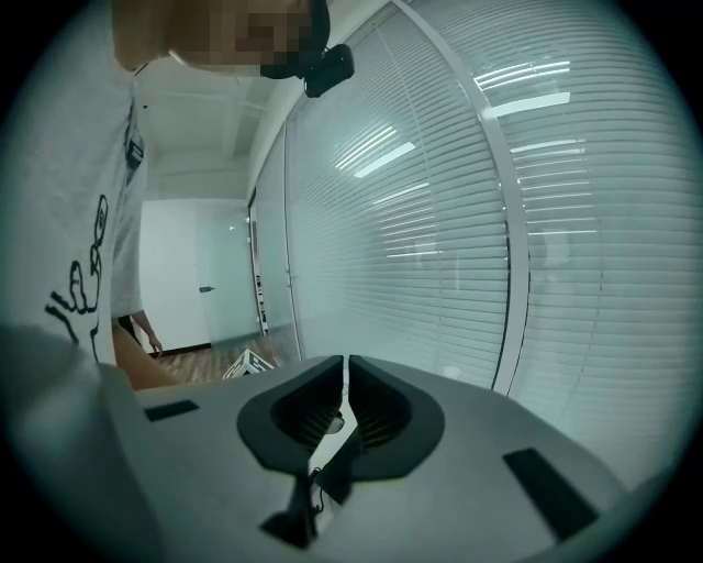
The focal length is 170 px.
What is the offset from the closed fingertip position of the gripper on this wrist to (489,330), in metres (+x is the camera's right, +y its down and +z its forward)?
(0.298, 0.056, 0.179)

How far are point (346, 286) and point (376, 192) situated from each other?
0.35 metres

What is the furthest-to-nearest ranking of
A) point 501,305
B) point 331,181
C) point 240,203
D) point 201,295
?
point 240,203, point 201,295, point 331,181, point 501,305

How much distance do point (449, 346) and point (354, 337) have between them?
1.212ft

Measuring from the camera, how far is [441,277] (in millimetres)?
363

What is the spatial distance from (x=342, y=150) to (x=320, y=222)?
31.7cm

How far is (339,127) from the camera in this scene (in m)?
0.54

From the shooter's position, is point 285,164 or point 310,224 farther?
point 285,164

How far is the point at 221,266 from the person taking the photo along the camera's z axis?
2.26m

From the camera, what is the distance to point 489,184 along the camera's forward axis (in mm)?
248

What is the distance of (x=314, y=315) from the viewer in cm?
86.3

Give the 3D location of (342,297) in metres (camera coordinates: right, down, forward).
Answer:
(-0.041, 0.074, 0.664)

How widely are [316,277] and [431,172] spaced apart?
0.63 m

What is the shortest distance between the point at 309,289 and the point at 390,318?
0.52m

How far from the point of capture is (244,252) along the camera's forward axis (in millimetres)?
2530

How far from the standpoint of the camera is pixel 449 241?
1.101 feet

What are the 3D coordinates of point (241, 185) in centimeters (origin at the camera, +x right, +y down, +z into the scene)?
(-203.1, -171.7, 246.5)

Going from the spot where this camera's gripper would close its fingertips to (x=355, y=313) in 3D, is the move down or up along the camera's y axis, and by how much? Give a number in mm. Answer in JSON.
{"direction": "down", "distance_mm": 78}

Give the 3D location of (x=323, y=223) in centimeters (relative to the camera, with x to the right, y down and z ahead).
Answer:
(-12.6, -24.3, 70.0)

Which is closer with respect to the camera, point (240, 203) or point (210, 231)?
point (210, 231)

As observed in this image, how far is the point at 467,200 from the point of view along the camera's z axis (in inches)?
11.41

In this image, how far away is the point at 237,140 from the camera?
2.02 metres

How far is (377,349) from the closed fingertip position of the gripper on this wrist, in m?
0.49

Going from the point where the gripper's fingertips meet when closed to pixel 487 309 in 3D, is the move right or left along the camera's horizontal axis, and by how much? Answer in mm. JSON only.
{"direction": "right", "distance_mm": 288}

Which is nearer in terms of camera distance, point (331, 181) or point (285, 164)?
point (331, 181)

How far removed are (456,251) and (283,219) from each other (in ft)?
3.34

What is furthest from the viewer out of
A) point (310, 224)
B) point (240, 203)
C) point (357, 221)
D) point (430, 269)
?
point (240, 203)
